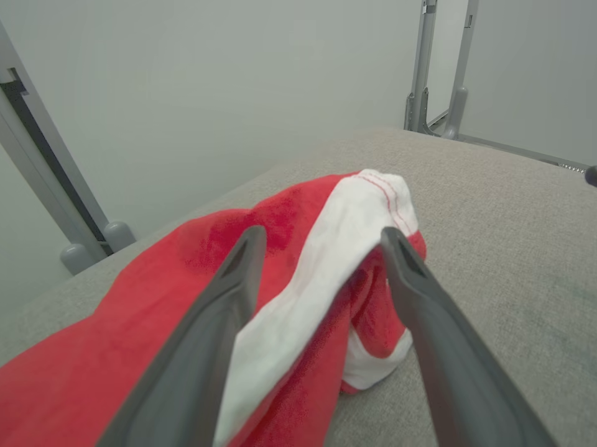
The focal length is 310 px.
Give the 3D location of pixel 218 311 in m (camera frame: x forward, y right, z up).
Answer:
(0.074, -0.019, -0.021)

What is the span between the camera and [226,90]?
0.581 metres

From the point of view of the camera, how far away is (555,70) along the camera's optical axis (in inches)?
27.48

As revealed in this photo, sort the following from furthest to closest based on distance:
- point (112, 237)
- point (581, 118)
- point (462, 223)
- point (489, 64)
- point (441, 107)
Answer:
point (441, 107)
point (489, 64)
point (581, 118)
point (112, 237)
point (462, 223)

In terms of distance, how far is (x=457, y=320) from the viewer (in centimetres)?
6.5

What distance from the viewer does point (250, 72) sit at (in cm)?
59.5

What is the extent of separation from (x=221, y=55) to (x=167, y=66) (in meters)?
0.099

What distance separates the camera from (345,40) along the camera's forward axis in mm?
707

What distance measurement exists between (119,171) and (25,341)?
1.210 feet

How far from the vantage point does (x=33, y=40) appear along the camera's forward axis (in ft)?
1.272

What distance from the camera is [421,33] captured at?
0.872 m

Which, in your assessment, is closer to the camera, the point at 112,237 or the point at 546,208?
the point at 546,208

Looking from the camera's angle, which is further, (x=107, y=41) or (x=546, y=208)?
(x=107, y=41)

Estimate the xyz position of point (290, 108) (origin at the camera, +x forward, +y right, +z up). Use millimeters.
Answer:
(695, -19, 267)

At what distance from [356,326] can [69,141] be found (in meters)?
0.517

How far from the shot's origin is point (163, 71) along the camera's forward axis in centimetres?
50.0

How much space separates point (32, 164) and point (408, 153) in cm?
52.4

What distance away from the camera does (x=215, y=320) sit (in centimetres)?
7.3

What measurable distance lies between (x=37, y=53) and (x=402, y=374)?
54.8 cm

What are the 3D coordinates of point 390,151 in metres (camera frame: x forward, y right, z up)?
(0.395, 0.124, 0.097)

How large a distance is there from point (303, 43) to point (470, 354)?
0.717m

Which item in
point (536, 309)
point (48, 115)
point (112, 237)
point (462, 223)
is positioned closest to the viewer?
point (536, 309)

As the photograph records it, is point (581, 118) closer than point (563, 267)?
No
